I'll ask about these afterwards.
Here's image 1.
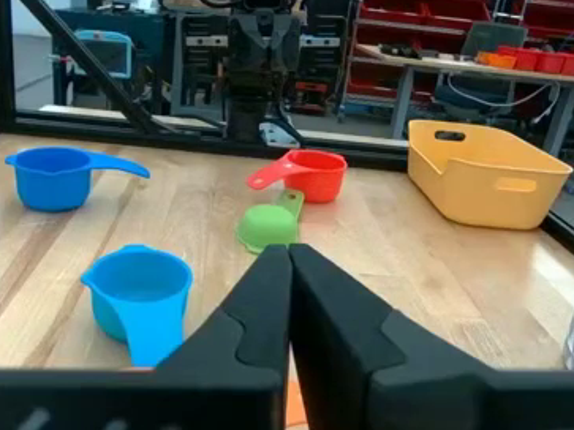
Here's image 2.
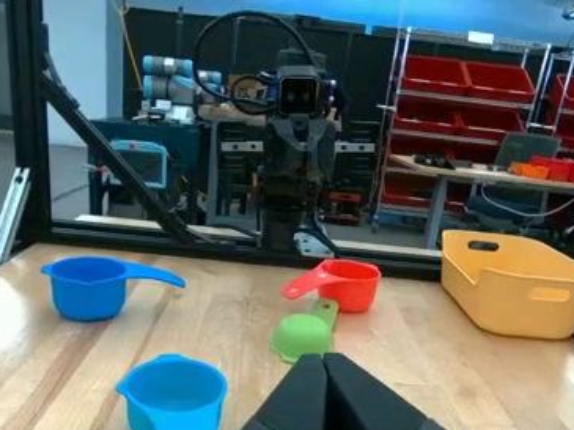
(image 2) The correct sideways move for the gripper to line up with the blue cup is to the left.
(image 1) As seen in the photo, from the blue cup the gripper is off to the right.
